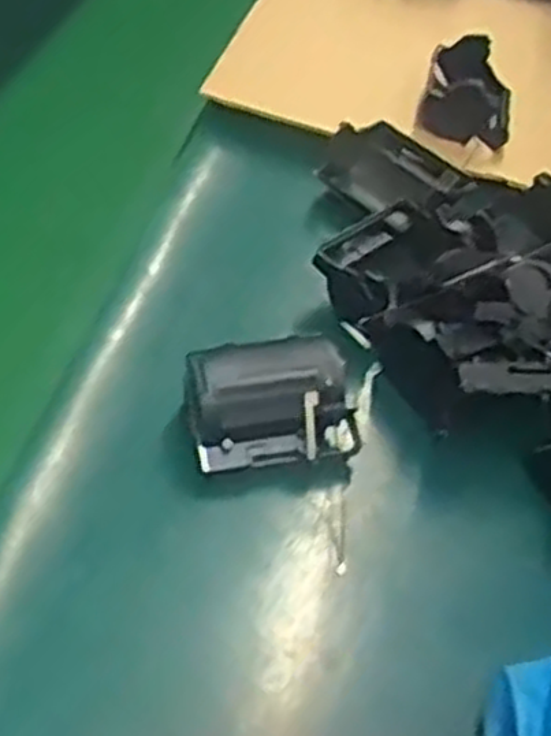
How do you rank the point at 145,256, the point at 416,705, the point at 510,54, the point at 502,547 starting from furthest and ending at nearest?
the point at 510,54
the point at 145,256
the point at 502,547
the point at 416,705

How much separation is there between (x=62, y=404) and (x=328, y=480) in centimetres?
12.2

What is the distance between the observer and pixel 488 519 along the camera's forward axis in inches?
17.50

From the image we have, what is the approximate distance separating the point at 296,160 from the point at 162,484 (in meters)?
0.22

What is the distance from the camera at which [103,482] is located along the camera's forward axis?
414 millimetres

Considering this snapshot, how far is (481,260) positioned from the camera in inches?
18.52

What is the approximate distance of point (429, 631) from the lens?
1.350 ft

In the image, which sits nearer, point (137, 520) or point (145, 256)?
point (137, 520)

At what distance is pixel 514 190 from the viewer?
0.56m

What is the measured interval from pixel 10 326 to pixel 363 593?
8.32 inches

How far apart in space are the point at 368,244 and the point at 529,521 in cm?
15.9

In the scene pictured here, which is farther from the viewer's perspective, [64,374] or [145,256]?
[145,256]

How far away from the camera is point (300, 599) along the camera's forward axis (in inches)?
16.08

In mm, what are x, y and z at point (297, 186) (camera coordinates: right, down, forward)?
(12, -100, 547)

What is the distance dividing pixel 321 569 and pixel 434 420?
99mm

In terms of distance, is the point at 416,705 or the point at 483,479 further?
the point at 483,479

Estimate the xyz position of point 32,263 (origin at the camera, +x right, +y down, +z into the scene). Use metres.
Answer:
(-0.127, -0.055, 0.515)

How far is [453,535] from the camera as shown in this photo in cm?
43.6

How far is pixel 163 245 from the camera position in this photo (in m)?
0.51

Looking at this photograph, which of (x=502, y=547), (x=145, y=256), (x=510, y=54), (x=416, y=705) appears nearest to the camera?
(x=416, y=705)

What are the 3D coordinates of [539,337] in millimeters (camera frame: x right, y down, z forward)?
(115, -14, 446)

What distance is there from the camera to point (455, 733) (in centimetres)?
39.3

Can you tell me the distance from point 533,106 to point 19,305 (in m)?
0.56
